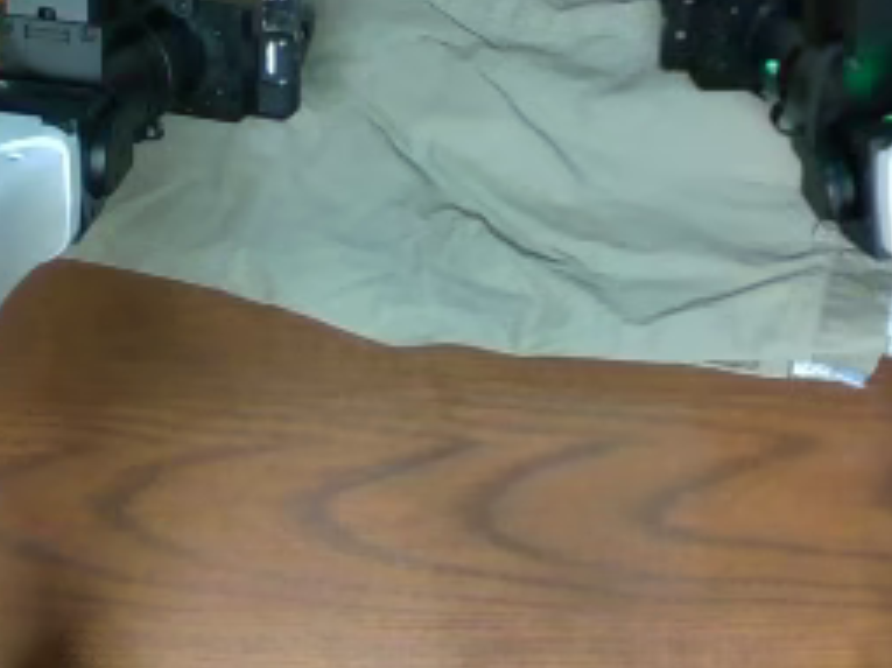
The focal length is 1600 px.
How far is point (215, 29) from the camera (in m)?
0.823
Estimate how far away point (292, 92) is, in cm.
84.3
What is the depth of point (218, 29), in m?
0.822
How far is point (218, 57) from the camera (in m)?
0.828
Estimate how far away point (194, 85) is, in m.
0.829
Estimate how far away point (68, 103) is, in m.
0.679
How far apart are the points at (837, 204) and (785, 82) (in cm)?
11.5
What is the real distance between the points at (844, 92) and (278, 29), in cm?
29.0
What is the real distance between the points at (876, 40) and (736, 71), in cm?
14.3
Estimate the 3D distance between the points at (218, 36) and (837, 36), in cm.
30.8
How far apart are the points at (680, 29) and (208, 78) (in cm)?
26.1
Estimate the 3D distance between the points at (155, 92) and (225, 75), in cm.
5.4
